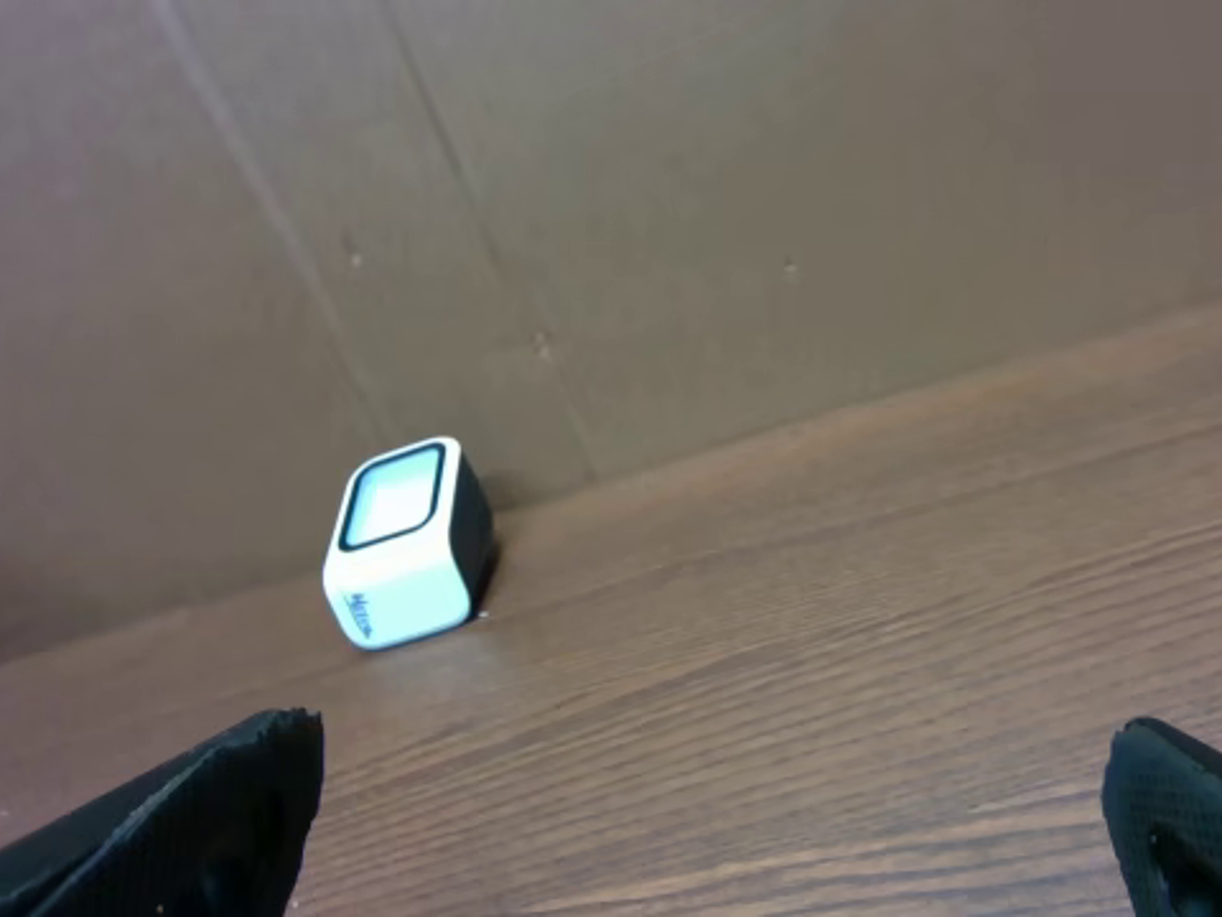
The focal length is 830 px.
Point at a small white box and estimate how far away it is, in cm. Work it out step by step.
Pixel: (408, 564)
Edge pixels: (324, 572), (490, 516)
Span in pixels = √((490 − 324)² + (572 − 516)²) = 175 px
Physical span ≈ 11.2 cm
Depth = focal length × physical span / span in pixels = 830 × 11.2 / 175 = 53.1 cm
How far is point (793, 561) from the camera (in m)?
0.466
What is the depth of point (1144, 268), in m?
0.577
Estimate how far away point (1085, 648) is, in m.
0.338
